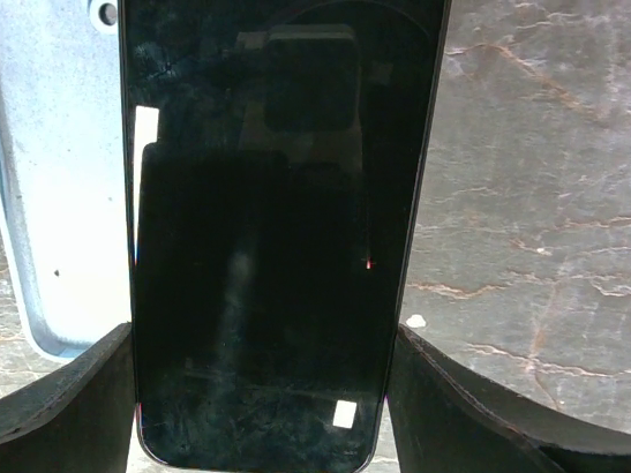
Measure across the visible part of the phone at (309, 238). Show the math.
Physical size ≈ 6.9 cm
Opposite edges: (134, 238), (408, 238)
Apparent size = 408 - 134 = 274 px
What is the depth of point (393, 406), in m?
0.14
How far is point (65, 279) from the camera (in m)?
0.20
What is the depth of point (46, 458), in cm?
8.2
